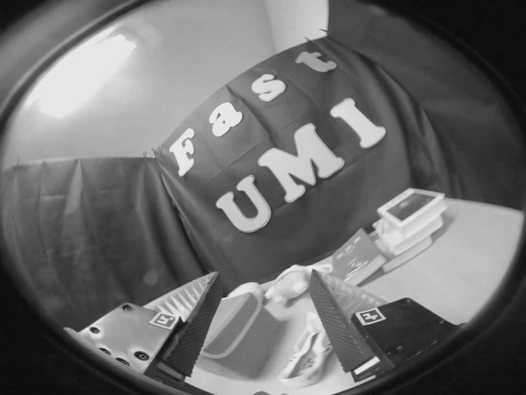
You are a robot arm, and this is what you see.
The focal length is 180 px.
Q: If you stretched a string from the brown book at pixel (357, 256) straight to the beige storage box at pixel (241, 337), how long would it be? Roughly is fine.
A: ~42 cm
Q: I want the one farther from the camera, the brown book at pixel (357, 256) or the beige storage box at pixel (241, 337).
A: The brown book
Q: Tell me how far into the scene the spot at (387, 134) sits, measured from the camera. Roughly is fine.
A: ~72 cm
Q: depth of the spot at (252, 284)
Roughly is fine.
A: ~63 cm
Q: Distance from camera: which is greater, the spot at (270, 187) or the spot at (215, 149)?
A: The spot at (215, 149)
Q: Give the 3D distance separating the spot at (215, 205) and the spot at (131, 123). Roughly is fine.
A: ~116 cm
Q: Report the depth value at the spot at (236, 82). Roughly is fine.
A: ~112 cm
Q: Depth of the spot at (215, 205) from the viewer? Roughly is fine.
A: ~117 cm
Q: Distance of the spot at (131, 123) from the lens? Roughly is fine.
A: ~112 cm
